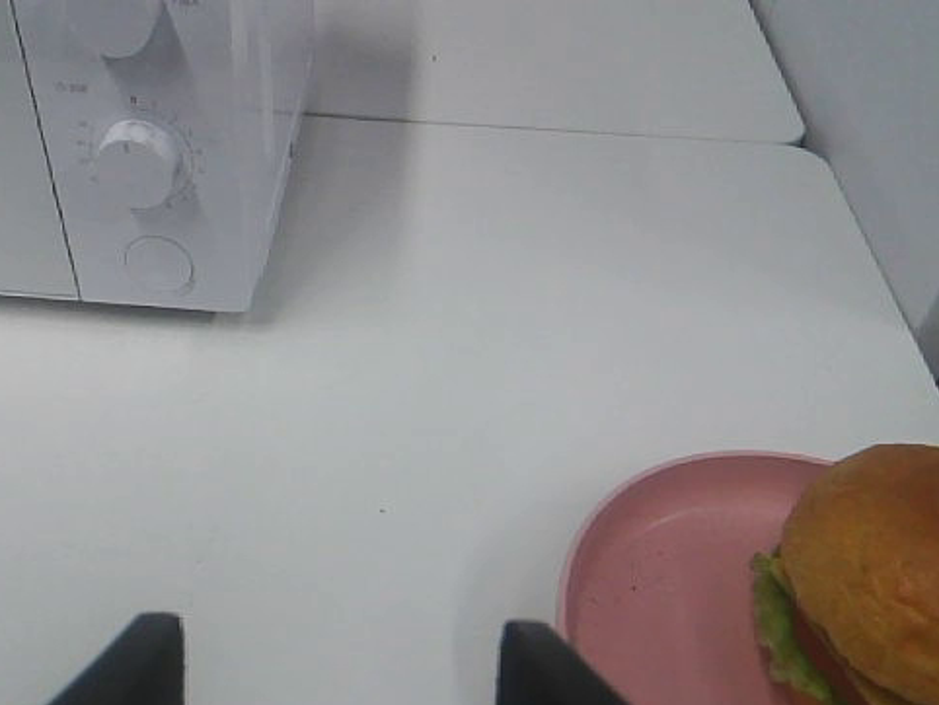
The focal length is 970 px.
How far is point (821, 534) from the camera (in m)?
0.342
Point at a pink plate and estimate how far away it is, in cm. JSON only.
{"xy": [657, 575], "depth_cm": 41.4}
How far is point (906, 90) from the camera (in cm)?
57.0
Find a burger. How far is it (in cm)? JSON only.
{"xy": [862, 593], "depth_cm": 32.2}
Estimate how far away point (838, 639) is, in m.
0.333
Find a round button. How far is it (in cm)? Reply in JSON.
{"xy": [160, 263], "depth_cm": 49.9}
